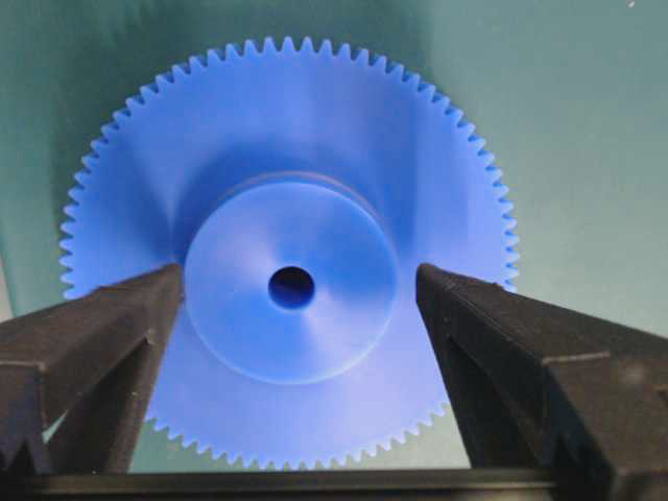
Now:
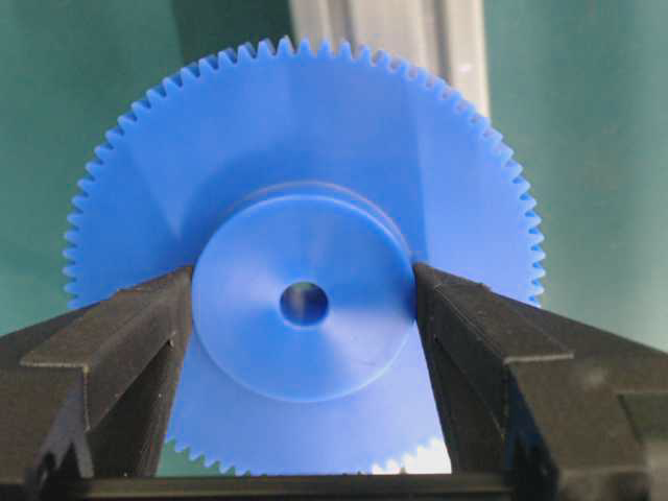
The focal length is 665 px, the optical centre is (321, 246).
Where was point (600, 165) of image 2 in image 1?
out of view
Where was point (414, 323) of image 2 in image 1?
moved
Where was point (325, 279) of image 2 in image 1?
moved
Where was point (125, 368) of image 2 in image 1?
on the gripper
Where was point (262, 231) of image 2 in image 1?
moved
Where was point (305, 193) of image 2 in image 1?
moved
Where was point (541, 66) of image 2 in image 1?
out of view
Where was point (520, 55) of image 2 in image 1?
out of view
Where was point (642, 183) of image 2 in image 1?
out of view
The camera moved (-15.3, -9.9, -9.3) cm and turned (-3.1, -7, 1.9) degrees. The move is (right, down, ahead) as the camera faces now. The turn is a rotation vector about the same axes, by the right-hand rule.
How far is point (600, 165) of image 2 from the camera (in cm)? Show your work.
Same point in image 1: out of view, so can't triangulate
Estimated depth ≈ 24.8 cm
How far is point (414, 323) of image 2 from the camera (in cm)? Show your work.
Same point in image 1: it moved, so can't triangulate
Estimated depth ≈ 15.7 cm
